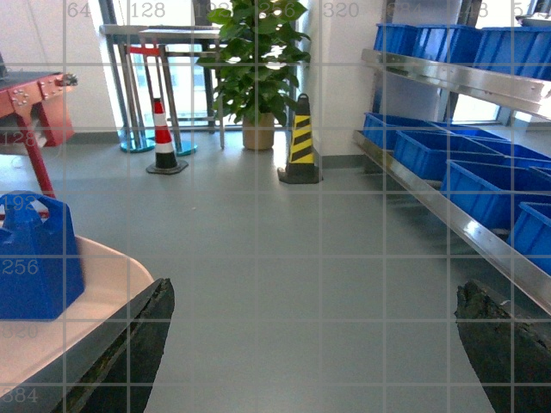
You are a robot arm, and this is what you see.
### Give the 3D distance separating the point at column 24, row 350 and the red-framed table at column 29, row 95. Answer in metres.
1.98

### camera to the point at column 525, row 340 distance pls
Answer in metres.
0.07

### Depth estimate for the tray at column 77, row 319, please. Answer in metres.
0.25

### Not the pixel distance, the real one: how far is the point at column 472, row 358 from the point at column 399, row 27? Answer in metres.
2.35

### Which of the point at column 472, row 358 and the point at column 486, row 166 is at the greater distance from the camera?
point at column 486, row 166

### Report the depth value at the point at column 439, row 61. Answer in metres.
1.72

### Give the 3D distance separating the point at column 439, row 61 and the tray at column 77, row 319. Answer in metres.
1.94

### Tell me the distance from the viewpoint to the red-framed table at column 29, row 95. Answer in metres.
1.72

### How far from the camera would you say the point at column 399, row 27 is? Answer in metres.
2.03

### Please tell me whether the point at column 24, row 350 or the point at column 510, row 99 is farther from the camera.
point at column 510, row 99

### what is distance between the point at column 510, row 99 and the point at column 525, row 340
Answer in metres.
1.50

